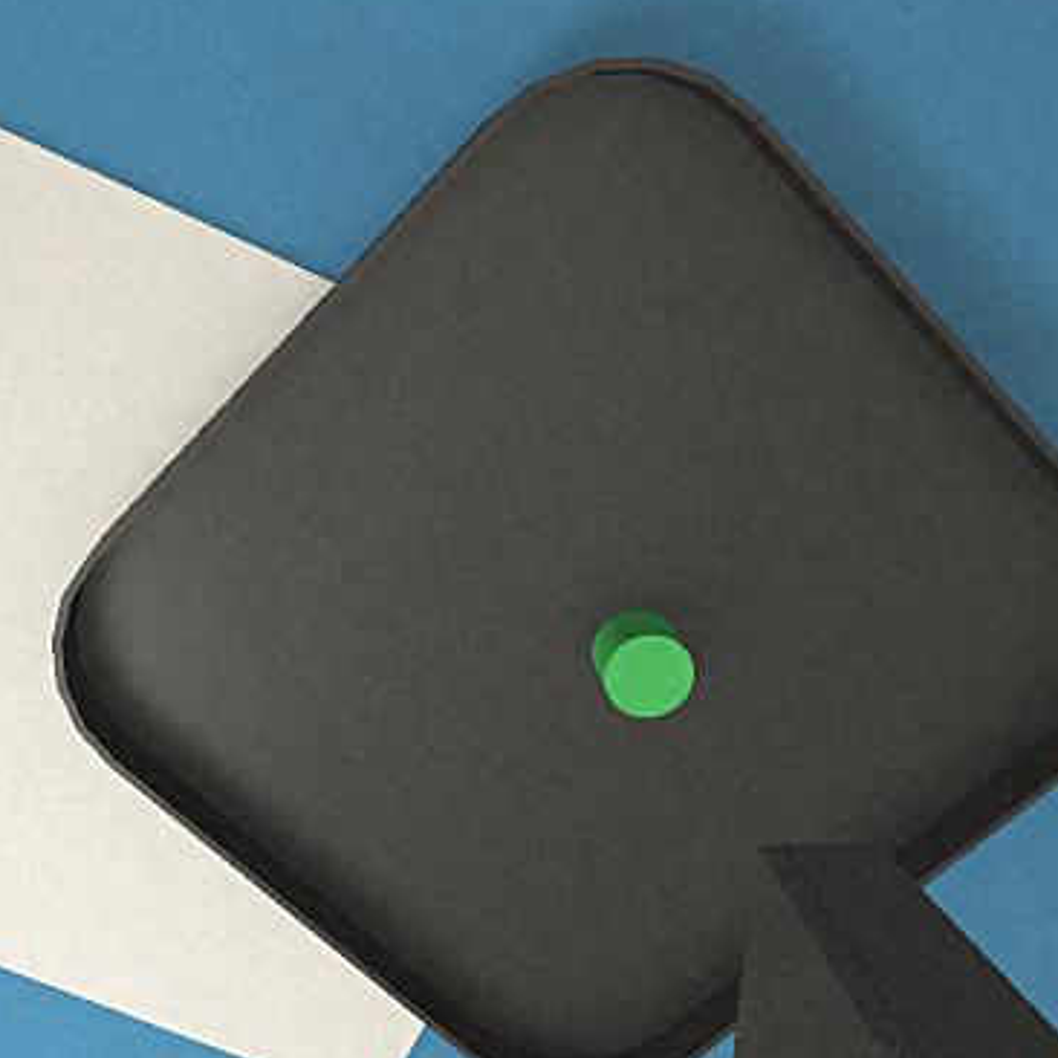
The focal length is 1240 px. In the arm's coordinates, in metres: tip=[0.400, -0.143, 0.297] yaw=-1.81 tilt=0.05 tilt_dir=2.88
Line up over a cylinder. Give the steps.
Cylinder: pixel (643, 663)
Spot straight below the gripper: (361, 386)
Offset right in the image ~ 0.083 m
Offset up in the image ~ -0.073 m
Image right, in the arm's axes = (cos(yaw), sin(yaw)) = (cos(-1.81), sin(-1.81)) = (-0.237, -0.972)
Image up, in the arm's axes = (-sin(yaw), cos(yaw)) = (0.972, -0.237)
Move = offset right * image right + offset up * image up = 0.083 * (-0.237, -0.972) + (-0.073) * (0.972, -0.237) = (-0.091, -0.063) m
New position = tip + move = (0.400, -0.143) + (-0.091, -0.063) = (0.309, -0.206) m
Length of the move = sqrt((-0.091)**2 + (-0.063)**2) = 0.111 m
Lined up already (within 0.02 m)? 0.111 >= 0.02, so no
